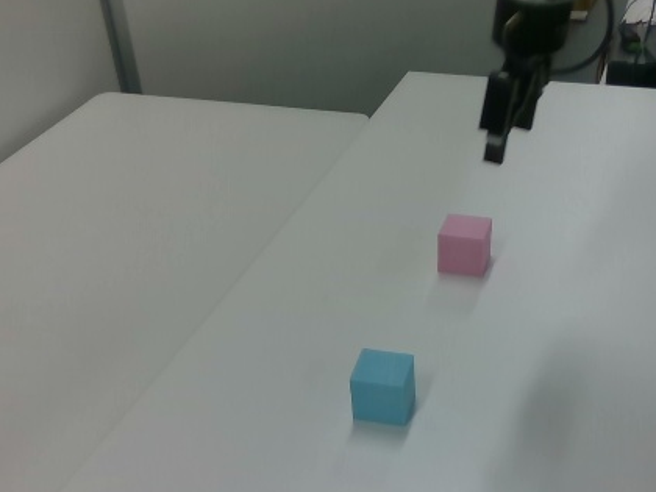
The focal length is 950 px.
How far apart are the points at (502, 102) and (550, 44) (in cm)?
7.3
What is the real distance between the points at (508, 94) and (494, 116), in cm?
4.7
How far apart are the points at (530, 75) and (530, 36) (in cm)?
4.9
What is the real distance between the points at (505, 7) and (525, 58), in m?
0.054
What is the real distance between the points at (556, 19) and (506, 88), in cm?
8.0
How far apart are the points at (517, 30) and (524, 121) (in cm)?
15.3
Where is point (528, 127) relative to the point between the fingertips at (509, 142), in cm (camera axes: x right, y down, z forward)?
2.6, -2.3, 2.7
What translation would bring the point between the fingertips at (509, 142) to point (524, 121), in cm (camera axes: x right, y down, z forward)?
2.0, -3.0, 2.6
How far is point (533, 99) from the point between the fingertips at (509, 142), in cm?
5.7
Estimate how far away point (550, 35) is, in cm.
93.6
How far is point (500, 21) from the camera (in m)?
0.946
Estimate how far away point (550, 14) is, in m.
0.922
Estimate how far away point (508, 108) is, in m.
0.950
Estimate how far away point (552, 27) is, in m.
0.931
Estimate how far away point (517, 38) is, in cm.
93.9
